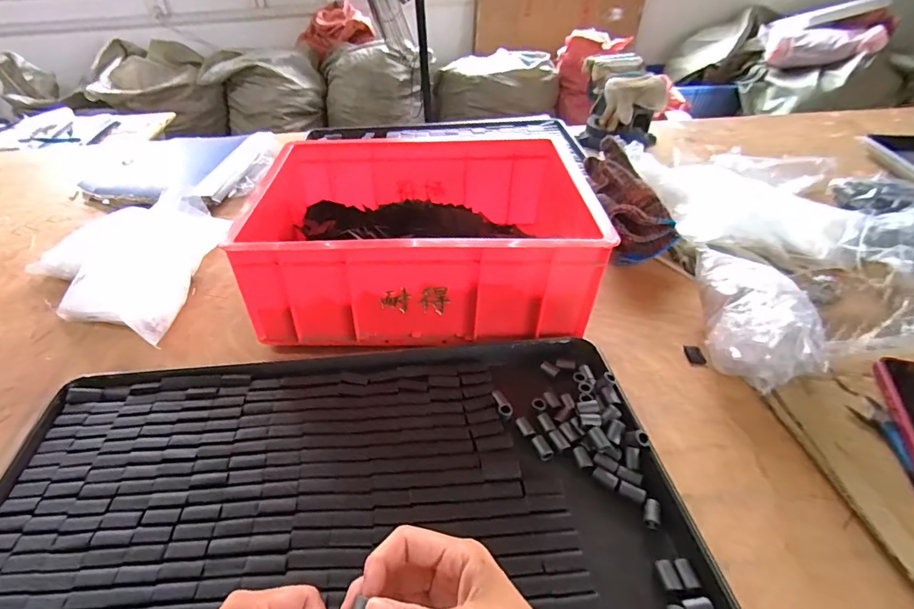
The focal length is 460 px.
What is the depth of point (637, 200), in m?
0.645
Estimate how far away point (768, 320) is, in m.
0.473
